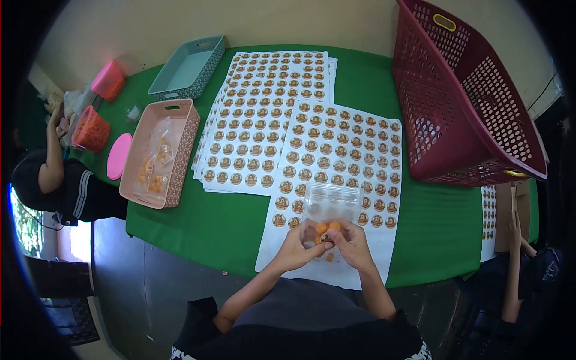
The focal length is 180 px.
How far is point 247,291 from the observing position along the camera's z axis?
289 millimetres

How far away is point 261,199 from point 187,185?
22.0cm

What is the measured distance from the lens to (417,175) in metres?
0.39

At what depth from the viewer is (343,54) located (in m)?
0.57

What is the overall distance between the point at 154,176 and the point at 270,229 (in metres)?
0.39

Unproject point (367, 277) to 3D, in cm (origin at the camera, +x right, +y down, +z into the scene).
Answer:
(13.3, 18.5, 27.2)

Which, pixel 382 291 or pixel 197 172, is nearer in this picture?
pixel 382 291

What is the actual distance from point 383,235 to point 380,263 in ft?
0.23

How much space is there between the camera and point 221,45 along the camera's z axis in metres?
0.56

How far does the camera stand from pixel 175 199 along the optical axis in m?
0.42

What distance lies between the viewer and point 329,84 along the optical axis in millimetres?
515

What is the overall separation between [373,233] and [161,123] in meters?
0.72

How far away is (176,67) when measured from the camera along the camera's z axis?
23.12 inches

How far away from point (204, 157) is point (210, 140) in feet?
0.17

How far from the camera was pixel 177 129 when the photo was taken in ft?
1.59

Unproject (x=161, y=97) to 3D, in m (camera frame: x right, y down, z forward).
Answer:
(-0.480, -0.279, 0.503)

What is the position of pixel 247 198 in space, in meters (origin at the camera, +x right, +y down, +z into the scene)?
(-0.109, 0.059, 0.436)

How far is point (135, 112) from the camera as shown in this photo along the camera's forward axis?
0.51m

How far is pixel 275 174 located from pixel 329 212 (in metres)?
0.16
